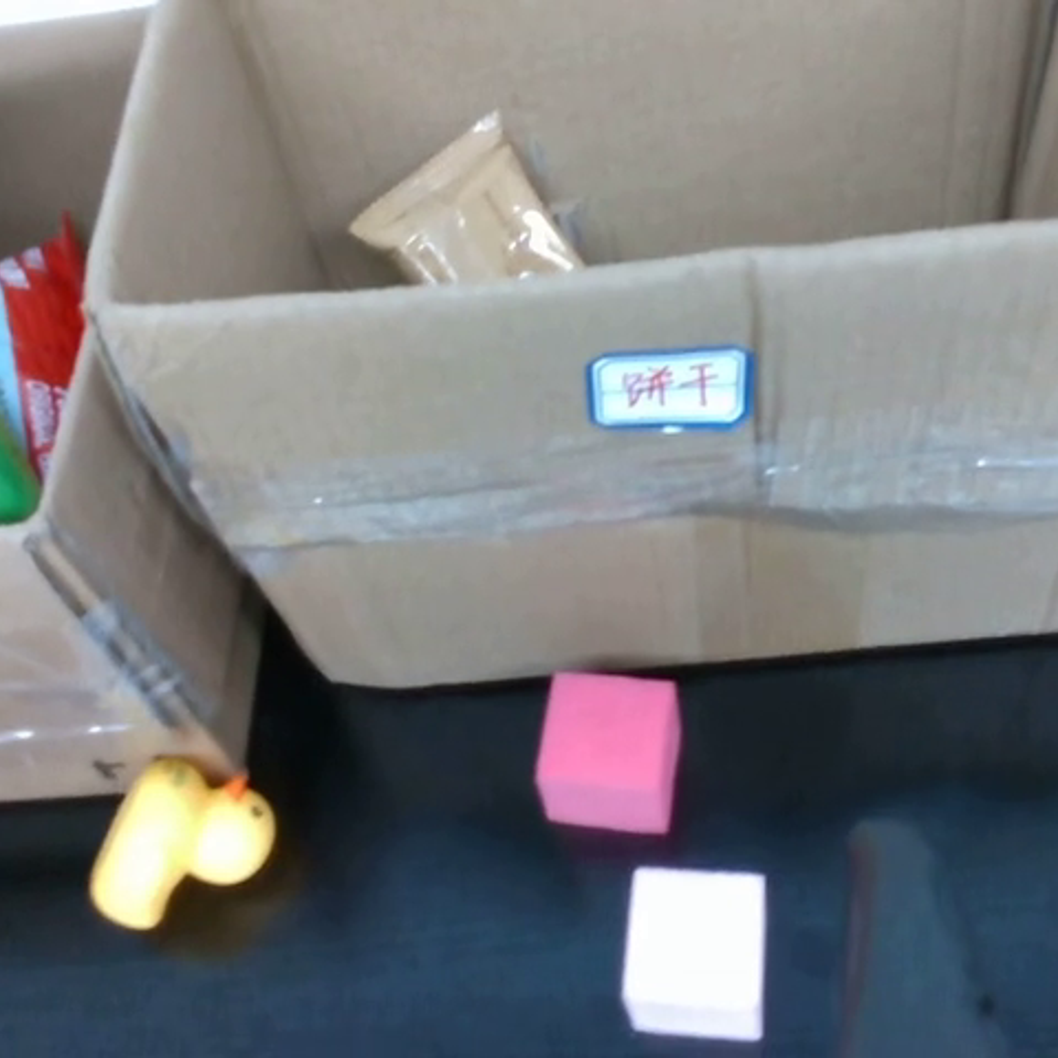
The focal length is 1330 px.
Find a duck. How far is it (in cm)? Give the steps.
Position in the image: (179, 825)
Endpoints: (151, 929), (212, 788)
Size in pixels = √((212 - 151)² + (929 - 788)²) = 154 px
Real size ≈ 4.6 cm
Depth = focal length · real size / size in pixels = 1330 · 4.6 / 154 = 39.7 cm
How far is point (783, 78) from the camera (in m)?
0.458
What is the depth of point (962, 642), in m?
0.453
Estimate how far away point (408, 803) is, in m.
0.437
